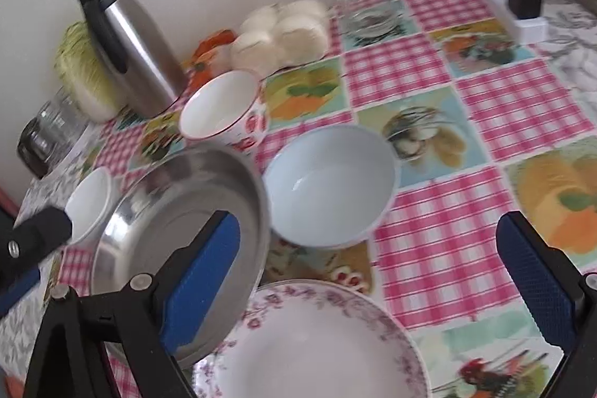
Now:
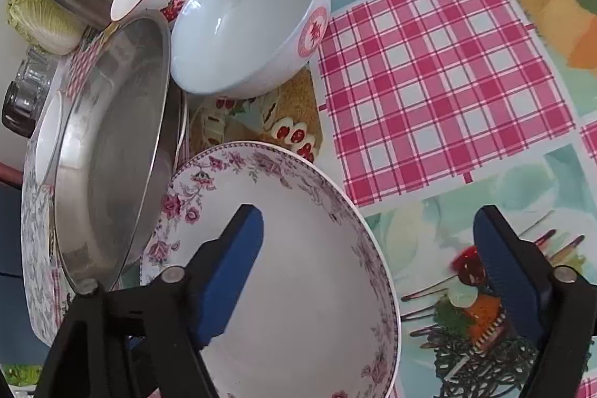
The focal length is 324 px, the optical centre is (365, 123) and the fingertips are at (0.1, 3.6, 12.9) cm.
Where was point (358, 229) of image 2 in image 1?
[405, 346]
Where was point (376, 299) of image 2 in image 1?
[410, 391]
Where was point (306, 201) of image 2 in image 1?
[361, 326]
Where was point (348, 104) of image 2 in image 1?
[395, 264]
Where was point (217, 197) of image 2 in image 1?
[280, 314]
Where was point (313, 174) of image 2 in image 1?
[377, 310]
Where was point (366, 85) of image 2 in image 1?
[409, 253]
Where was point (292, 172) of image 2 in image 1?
[357, 307]
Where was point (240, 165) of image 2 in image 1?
[310, 296]
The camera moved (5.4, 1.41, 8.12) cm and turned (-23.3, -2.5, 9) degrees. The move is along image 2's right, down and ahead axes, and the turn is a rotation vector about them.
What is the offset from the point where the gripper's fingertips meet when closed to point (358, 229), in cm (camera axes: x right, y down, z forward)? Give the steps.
Match in image 1: (405, 346)
Lens distortion: too large to triangulate
Depth ≈ 13.4 cm
Right of the camera = (x − centre x) × depth ÷ focal length = (358 − 365) × 13.4 ÷ 324 = -0.3 cm
Down from the camera = (y − centre y) × depth ÷ focal length = (229 − 123) × 13.4 ÷ 324 = 4.4 cm
From the fingertips = (right, down, depth) − fingertips = (-0.3, 4.4, 13.4) − (0.1, 3.6, 12.9) = (-0.4, 0.8, 0.5) cm
Between the fingers? yes
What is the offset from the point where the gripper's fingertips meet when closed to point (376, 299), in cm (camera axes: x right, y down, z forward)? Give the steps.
Match in image 1: (410, 391)
Lens distortion: too large to triangulate
Depth ≈ 13.0 cm
Right of the camera ≈ 0.5 cm
Down from the camera ≈ 7.9 cm
From the fingertips = (right, down, depth) − fingertips = (0.5, 7.9, 13.0) − (0.1, 3.6, 12.9) = (0.4, 4.3, 0.1) cm
Between the fingers? no
